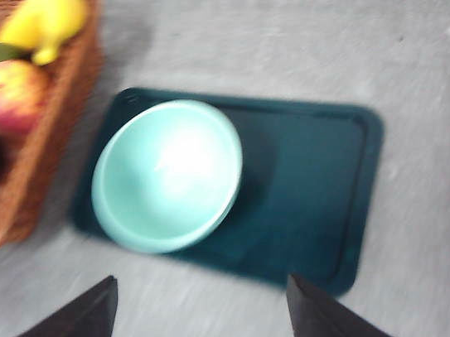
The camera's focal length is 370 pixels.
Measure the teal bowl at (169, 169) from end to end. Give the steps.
Physical size ≈ 12.3 cm
Edge pixels: (166, 103), (166, 252)
Apparent size = 252 - 103 = 149 px
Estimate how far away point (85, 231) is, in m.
0.36
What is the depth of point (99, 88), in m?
0.42
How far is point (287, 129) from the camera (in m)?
0.33
